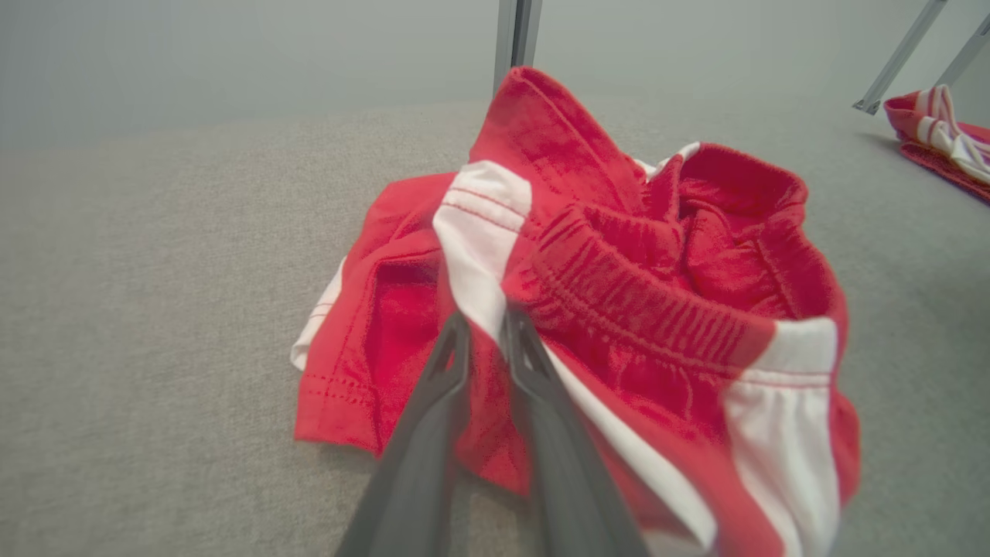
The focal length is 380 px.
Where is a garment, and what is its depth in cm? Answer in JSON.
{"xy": [544, 198], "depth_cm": 11.5}
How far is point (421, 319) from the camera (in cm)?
13.3
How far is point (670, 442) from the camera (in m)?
0.087
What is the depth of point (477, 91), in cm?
60.1
